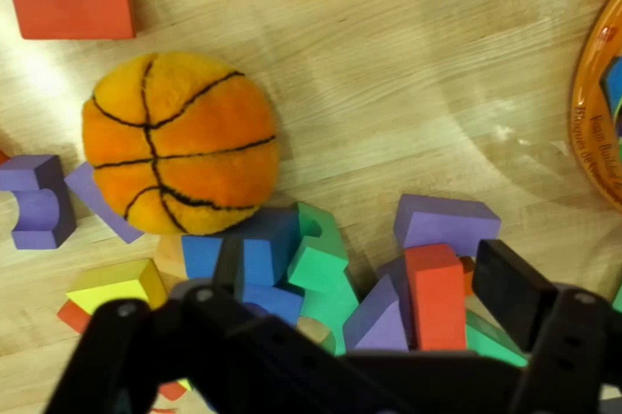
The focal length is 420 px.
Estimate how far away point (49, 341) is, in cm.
46.6
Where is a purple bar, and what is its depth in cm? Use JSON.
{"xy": [446, 227], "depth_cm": 35.6}
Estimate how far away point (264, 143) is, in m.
0.291
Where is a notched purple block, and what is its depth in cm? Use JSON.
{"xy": [43, 207], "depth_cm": 36.6}
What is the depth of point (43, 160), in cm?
35.6
